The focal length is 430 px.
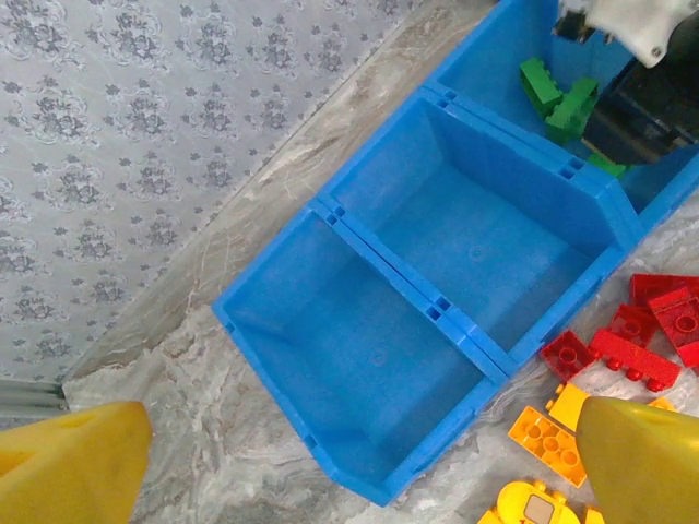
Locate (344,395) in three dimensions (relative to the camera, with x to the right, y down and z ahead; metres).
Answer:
(-0.011, 0.141, 0.454)

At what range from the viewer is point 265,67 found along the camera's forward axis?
0.555 metres

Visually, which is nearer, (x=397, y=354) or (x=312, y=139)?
(x=397, y=354)

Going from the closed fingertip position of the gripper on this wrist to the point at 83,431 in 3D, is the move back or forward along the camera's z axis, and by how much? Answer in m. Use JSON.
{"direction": "back", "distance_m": 0.018}

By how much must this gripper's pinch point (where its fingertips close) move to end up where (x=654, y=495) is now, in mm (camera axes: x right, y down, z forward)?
(48, 3, -23)

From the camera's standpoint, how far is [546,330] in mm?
356

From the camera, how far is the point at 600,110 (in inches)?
12.00

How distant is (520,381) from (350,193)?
246 mm

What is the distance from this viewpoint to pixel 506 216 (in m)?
0.456

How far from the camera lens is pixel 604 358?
378 mm

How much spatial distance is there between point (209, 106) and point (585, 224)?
0.452m

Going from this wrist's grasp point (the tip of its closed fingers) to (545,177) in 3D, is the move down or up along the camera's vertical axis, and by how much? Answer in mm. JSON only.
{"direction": "up", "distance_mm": 106}

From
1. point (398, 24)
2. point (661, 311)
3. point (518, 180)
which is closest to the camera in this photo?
point (661, 311)

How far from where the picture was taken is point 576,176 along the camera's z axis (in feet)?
1.093

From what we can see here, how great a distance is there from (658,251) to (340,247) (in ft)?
1.014

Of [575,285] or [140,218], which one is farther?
[140,218]

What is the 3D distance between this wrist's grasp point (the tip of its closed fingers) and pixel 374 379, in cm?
36.8

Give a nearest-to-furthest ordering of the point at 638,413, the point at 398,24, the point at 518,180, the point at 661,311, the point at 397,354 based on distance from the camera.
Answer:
the point at 638,413, the point at 661,311, the point at 518,180, the point at 397,354, the point at 398,24

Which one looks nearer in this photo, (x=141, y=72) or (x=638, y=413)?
(x=638, y=413)

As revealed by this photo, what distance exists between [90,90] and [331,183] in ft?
0.912

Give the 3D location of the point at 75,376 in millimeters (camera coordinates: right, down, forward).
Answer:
(-413, 168, 629)

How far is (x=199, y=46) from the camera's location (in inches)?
19.24

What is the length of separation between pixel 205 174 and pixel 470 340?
440 mm

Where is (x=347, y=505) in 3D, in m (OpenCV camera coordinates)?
(-0.007, 0.240, 0.420)

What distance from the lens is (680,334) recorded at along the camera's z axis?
33.4cm

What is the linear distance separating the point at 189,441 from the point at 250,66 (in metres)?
0.472

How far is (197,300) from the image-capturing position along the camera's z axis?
58.8 cm
